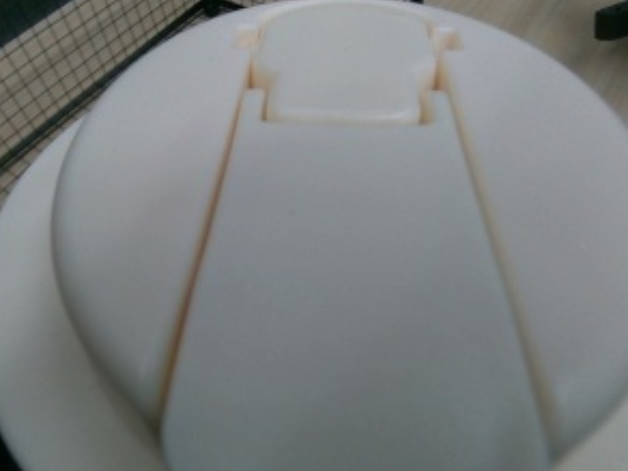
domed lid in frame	true
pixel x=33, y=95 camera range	37.7 cm
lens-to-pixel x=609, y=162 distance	6.9 cm
